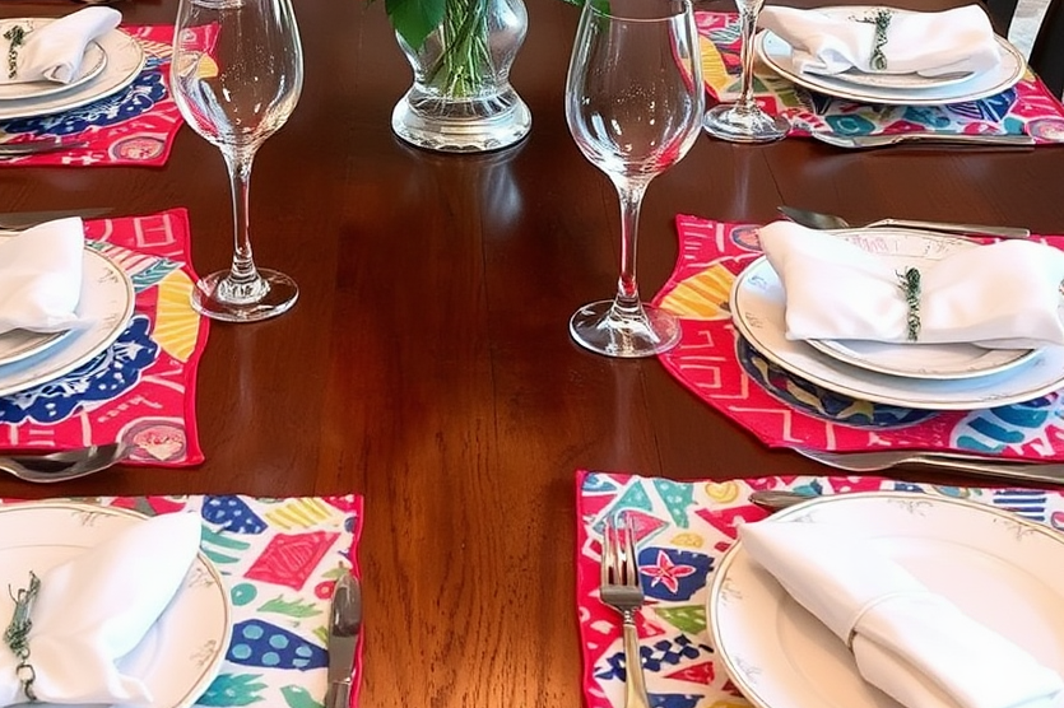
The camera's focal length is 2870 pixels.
Guess the length of the white dinner plate at x=893, y=83.
Answer: 0.24 m
Give me the depth of the white dinner plate at x=893, y=83.
Answer: 2.69 m
Give the depth of the colorful placemat at x=37, y=136 relative to the camera.
Answer: 2.65 m
